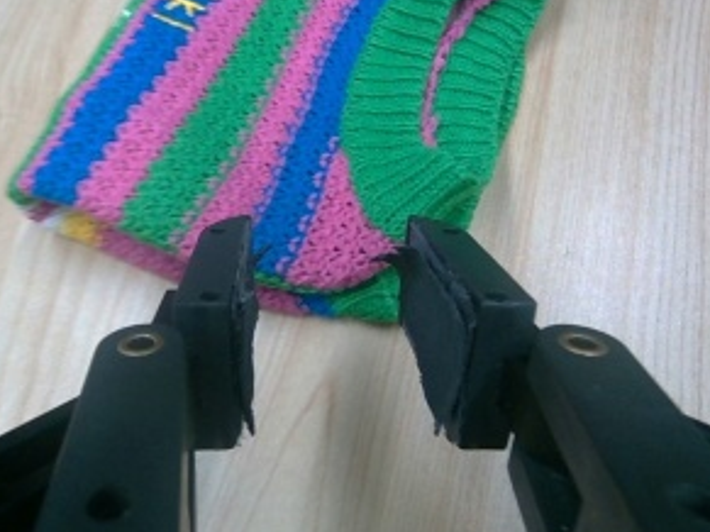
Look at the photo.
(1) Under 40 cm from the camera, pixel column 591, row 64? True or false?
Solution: true
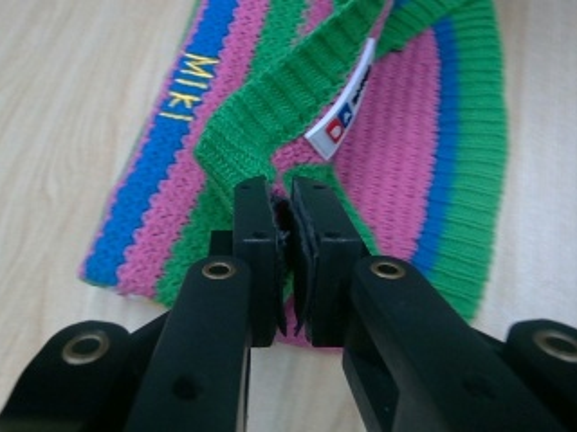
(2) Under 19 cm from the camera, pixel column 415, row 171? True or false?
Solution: true
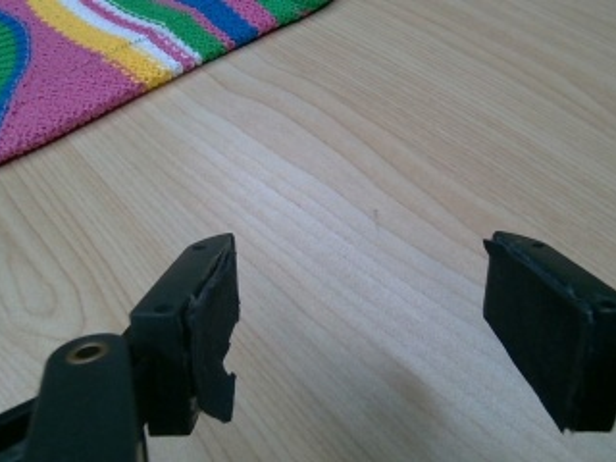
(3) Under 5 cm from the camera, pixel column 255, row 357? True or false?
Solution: false
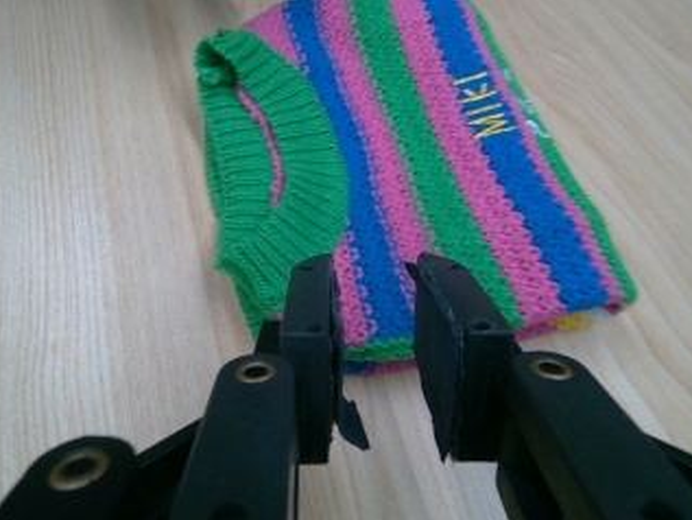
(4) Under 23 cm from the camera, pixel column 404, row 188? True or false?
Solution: true
